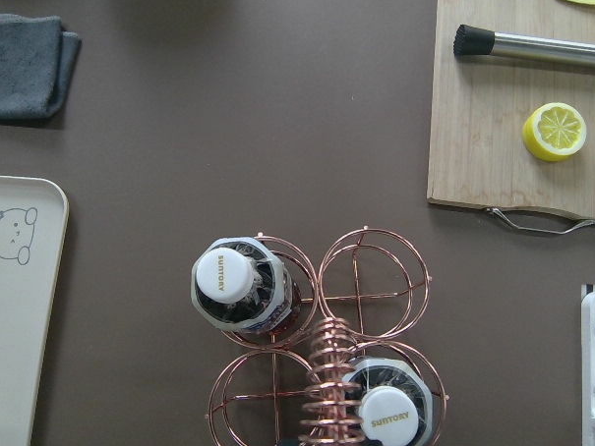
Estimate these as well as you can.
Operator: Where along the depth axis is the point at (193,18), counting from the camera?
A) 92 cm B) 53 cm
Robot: B
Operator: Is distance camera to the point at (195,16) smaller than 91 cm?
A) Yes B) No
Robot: A
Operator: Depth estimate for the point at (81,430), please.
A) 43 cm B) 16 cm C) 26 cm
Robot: A
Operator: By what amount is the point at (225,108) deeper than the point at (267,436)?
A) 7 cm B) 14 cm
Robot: A
